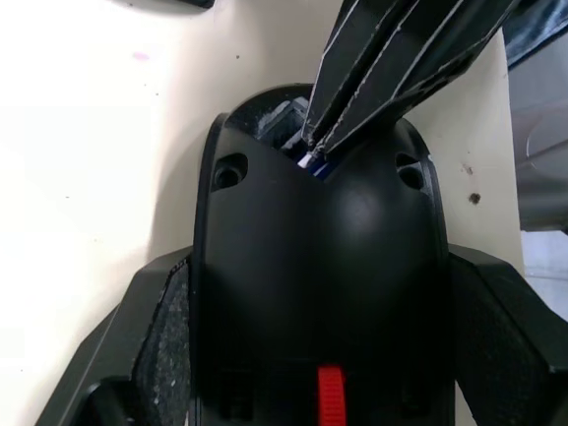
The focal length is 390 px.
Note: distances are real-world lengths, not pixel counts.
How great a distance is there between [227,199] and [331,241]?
0.024 m

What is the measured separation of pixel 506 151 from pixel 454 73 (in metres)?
0.046

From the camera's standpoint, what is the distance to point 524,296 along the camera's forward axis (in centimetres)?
6.7

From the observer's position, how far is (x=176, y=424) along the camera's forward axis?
67mm

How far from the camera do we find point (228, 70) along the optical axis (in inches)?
4.66

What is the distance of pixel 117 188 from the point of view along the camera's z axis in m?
0.102

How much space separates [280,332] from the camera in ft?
0.248

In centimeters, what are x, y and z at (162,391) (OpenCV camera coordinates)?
(-2.0, 2.9, 6.2)

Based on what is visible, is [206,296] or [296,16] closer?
[206,296]

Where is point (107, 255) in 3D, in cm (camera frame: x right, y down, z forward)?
(-4.4, 1.1, 9.6)

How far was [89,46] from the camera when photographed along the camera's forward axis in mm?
115

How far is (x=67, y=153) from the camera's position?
0.103 meters

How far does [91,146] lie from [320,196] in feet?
0.219

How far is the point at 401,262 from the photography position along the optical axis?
0.266 feet

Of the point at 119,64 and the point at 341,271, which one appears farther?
the point at 119,64

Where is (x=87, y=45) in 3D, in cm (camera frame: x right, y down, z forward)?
(-5.9, -5.0, 11.5)

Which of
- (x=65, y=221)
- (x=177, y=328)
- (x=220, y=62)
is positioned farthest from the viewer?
(x=220, y=62)

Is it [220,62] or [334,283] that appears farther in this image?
[220,62]

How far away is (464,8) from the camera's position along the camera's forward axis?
7.7cm

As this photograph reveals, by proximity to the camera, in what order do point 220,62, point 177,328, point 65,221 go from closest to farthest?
point 177,328, point 65,221, point 220,62
